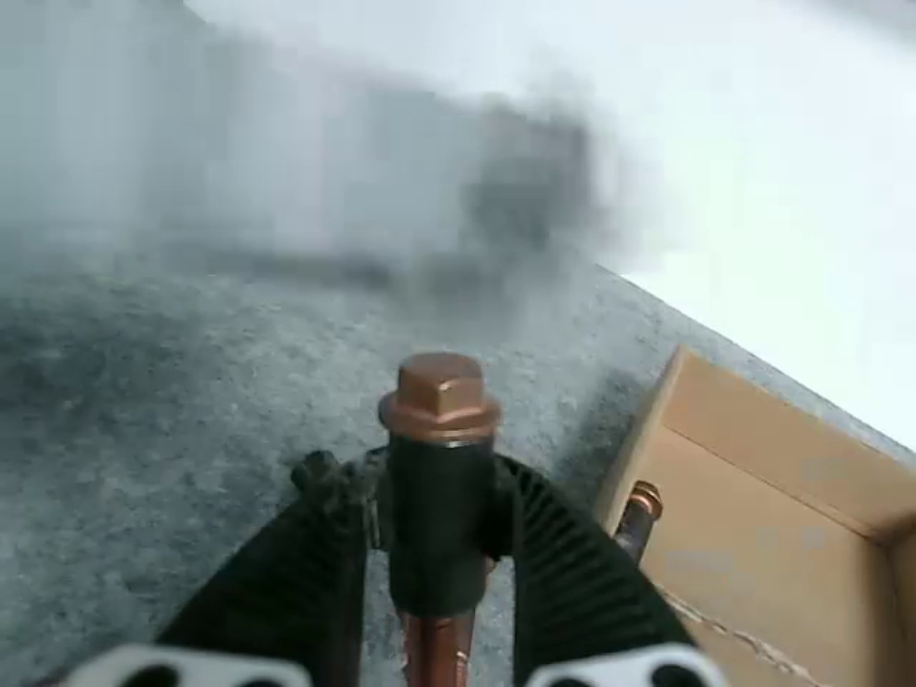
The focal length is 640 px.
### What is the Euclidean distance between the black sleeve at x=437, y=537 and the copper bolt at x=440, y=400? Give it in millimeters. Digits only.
25

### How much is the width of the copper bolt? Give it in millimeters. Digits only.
17

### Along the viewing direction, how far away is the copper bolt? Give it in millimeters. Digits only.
97

